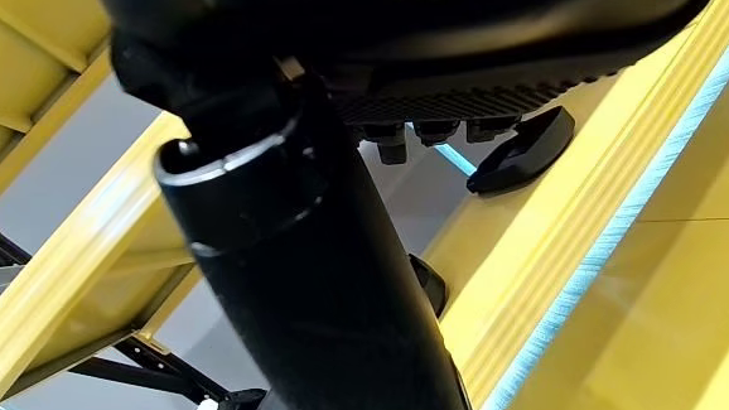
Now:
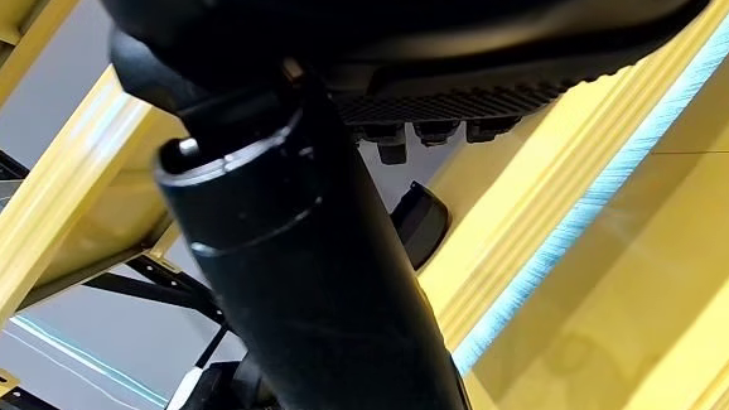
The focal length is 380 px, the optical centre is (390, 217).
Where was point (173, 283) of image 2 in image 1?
[160, 365]
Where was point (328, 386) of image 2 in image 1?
on the gripper
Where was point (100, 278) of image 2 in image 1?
[86, 363]
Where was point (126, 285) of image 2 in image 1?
[112, 370]
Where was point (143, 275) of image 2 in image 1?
[130, 358]
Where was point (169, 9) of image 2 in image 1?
on the gripper
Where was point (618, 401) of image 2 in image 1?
out of view
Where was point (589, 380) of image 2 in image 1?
out of view
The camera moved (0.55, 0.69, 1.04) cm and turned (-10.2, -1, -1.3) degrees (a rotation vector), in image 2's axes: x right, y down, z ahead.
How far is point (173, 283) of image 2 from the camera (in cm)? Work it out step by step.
In image 1: (160, 365)
Lens distortion: small
Without the rotation = (160, 365) rotated by (10.2, 1, 1.3) degrees = (178, 286)
Disparity in x = 178 - 173 = 5 px, too small to triangulate
Estimated depth ≈ 79.8 cm
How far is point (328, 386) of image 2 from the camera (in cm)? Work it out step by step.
In image 1: it moves with the camera, so can't triangulate
Estimated depth ≈ 6.7 cm
